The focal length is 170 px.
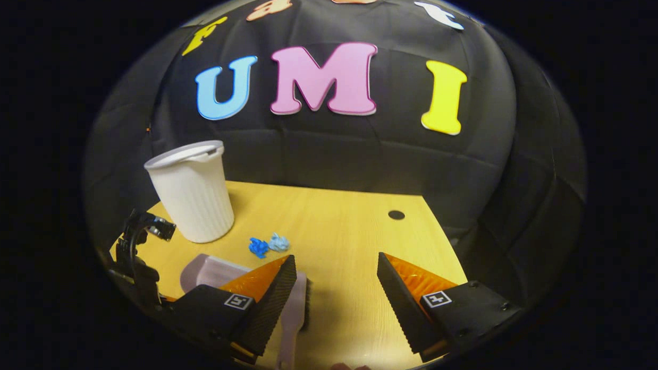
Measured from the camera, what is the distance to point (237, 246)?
0.29m

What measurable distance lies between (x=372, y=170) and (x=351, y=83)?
314 millimetres

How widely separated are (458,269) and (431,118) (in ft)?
1.55

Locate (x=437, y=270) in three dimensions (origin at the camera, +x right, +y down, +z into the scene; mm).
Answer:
(214, 191, 243)

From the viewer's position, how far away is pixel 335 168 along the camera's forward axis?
0.54 metres

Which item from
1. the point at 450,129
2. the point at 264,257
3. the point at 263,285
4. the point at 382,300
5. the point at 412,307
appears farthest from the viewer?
the point at 450,129

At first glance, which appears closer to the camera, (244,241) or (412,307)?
(412,307)

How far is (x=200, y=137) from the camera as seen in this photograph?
1.809 ft

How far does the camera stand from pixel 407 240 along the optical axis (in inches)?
13.25

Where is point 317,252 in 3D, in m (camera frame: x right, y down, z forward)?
(-0.024, 0.150, 0.306)

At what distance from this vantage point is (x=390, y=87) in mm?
396

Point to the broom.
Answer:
[292, 317]

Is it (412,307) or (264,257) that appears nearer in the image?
(412,307)

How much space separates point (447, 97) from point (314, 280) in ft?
2.12

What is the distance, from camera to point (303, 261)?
11.08 inches

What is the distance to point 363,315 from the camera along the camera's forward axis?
17.1 cm

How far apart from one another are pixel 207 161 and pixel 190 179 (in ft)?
0.18

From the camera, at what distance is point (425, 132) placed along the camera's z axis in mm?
438
